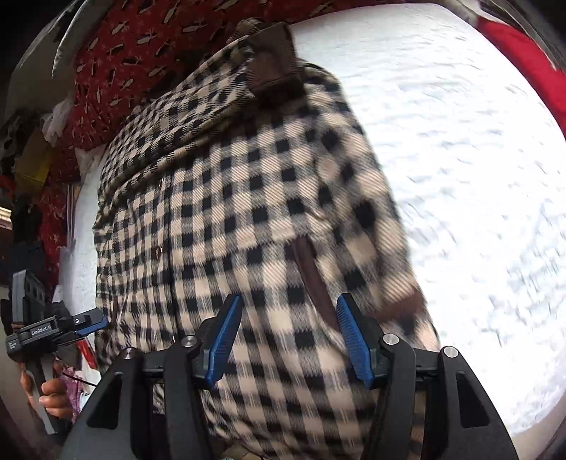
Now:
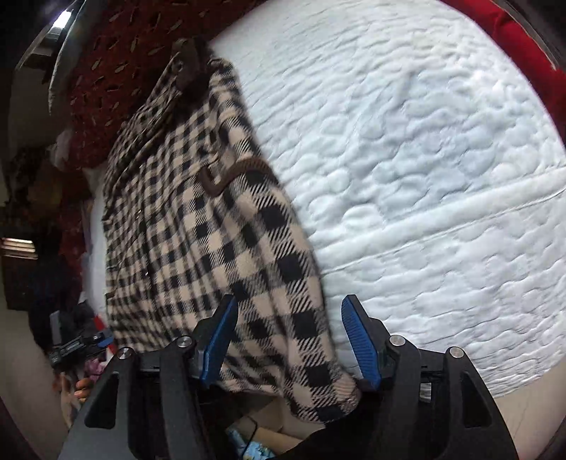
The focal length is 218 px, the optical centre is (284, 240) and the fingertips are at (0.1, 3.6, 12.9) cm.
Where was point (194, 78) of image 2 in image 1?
[280, 80]
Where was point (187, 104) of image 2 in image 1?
[256, 110]
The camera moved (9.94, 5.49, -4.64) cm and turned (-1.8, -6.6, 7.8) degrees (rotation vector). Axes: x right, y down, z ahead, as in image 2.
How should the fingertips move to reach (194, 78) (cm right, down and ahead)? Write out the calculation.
Same point in image 1: (280, 80)
Lens distortion: too large to triangulate
Depth ≈ 18.6 cm
Right of the camera ≈ -10.6 cm
Down from the camera ≈ -19.0 cm
Offset = (right, down, depth) − fingertips = (-10.6, -19.0, 18.6) − (0.1, 3.6, 12.9) = (-10.7, -22.6, 5.7) cm
Would the fingertips close on that exact spot? no
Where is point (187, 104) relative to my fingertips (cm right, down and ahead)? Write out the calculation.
Same point in image 1: (256, 110)
Lens distortion: too large to triangulate
Depth ≈ 20.8 cm
Right of the camera ≈ -11.8 cm
Down from the camera ≈ -16.6 cm
Offset = (right, down, depth) − fingertips = (-11.8, -16.6, 20.8) − (0.1, 3.6, 12.9) = (-11.9, -20.2, 7.9) cm
Would the fingertips close on that exact spot? no
